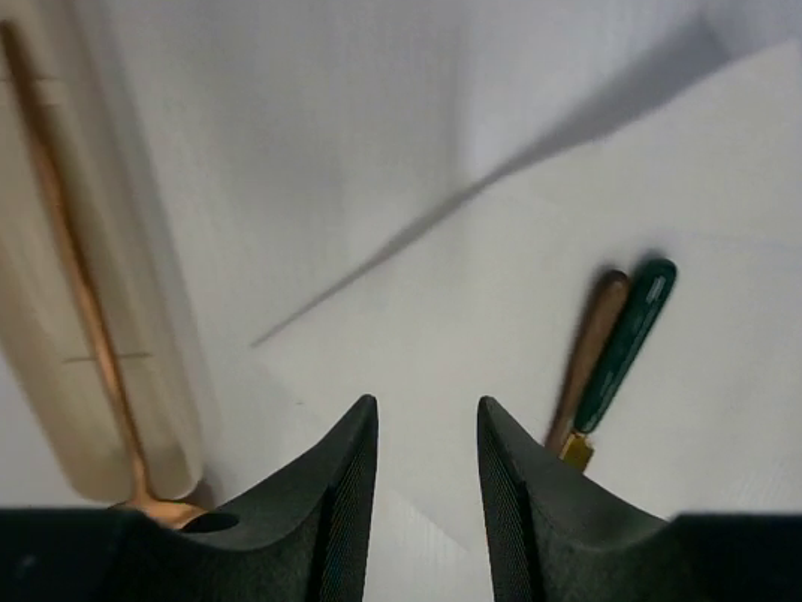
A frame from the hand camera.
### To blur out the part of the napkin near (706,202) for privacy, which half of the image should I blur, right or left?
Right.

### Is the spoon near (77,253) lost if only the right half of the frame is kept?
Yes.

